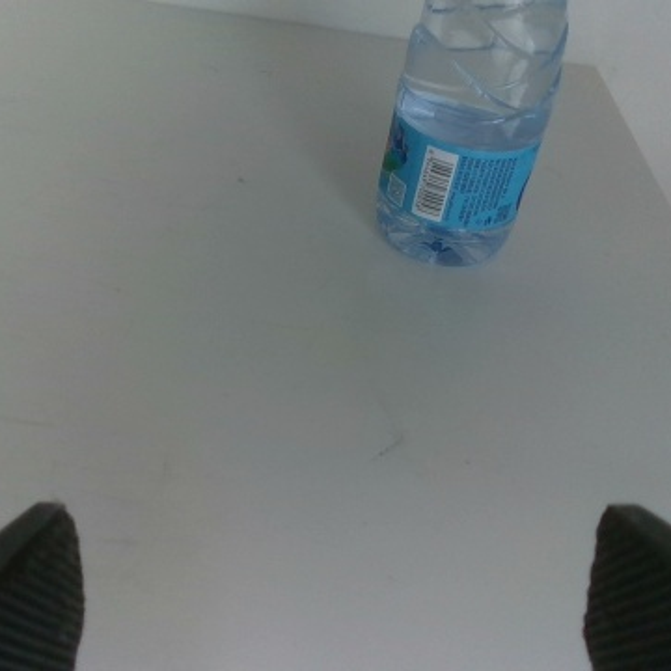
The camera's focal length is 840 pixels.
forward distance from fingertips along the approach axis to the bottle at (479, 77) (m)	0.251
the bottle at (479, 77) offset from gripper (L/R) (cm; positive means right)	+6.6
